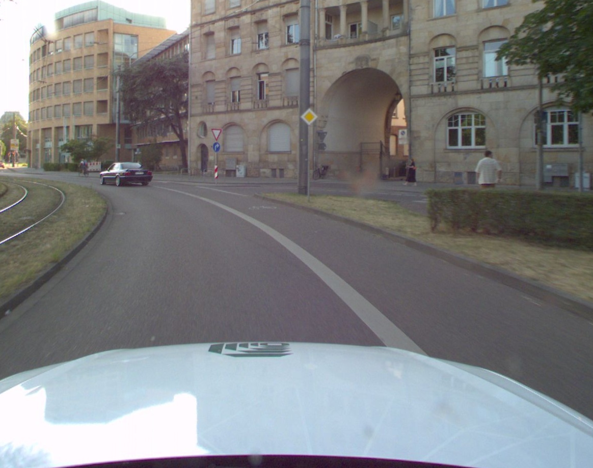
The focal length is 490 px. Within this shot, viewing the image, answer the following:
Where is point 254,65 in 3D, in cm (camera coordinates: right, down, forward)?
(-350, -1351, 3861)

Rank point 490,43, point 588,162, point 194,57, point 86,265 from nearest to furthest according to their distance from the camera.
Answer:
point 86,265 < point 588,162 < point 490,43 < point 194,57

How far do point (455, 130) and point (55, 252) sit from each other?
34.3 m

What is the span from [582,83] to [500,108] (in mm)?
17988

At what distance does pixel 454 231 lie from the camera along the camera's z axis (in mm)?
9310

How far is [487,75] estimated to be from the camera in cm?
2985

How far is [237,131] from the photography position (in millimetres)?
40943

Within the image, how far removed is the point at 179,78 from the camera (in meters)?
43.7

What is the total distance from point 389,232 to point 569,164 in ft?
73.5

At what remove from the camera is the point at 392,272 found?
693cm

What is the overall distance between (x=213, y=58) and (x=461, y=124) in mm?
21692

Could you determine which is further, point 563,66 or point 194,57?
point 194,57

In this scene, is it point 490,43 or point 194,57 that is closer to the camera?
point 490,43

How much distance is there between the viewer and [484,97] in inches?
1160

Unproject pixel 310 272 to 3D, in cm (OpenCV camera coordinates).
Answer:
(15, 48, 676)

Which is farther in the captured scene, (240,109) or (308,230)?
(240,109)

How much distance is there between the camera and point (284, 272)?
6.70m

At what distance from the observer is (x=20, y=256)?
23.4 feet

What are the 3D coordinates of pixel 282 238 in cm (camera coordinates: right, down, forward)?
(-31, 6, 940)

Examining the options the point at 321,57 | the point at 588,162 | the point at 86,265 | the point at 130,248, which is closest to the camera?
the point at 86,265

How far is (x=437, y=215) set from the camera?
9.55 m

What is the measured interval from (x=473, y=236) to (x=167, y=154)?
5904 centimetres

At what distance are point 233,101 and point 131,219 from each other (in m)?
30.6
